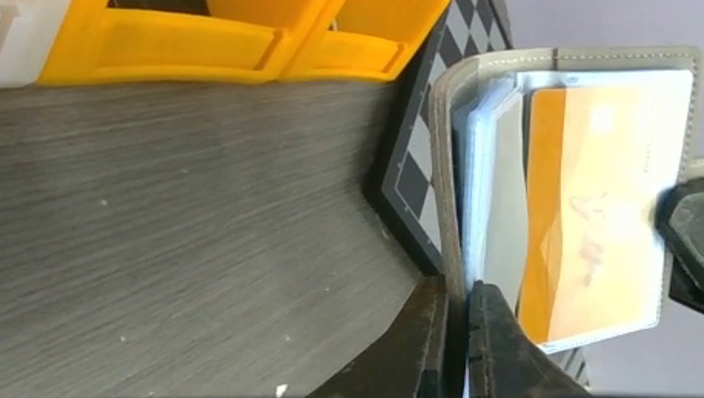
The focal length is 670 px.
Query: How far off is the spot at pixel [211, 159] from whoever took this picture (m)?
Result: 0.328 metres
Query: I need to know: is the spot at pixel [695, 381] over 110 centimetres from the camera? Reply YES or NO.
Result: NO
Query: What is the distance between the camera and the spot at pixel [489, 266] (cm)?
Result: 14.3 centimetres
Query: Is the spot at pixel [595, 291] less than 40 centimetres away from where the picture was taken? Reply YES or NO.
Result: YES
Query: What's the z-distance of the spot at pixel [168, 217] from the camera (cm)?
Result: 30.1 centimetres
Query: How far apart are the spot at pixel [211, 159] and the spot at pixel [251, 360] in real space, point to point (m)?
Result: 0.098 metres
